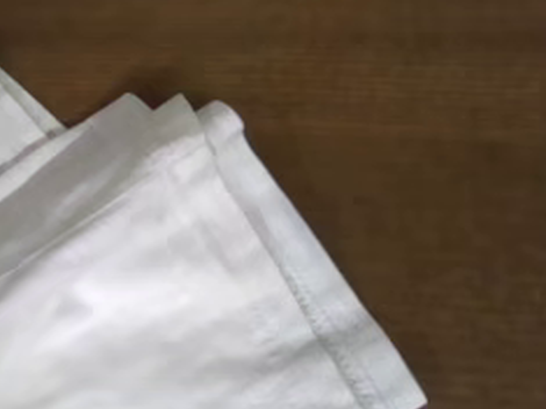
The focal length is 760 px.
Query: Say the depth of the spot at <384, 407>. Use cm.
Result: about 28.3 cm
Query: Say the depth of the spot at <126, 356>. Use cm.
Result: about 27.2 cm
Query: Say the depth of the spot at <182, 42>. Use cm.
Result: about 31.1 cm
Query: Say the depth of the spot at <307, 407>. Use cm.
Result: about 27.9 cm
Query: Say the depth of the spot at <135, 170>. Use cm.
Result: about 28.1 cm
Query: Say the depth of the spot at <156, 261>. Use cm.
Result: about 27.6 cm
